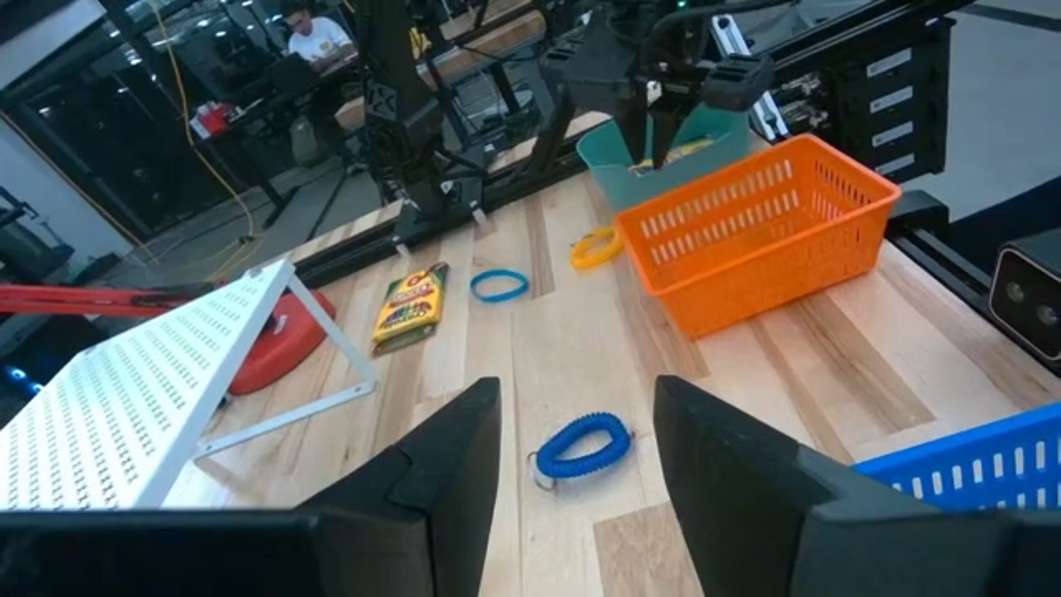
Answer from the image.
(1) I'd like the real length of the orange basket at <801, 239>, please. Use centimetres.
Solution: ~16.7 centimetres
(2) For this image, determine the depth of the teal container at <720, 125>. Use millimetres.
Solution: ~525 millimetres
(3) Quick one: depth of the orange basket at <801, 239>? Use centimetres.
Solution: ~30.9 centimetres
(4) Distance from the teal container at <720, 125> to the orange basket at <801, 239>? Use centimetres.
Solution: ~25.8 centimetres
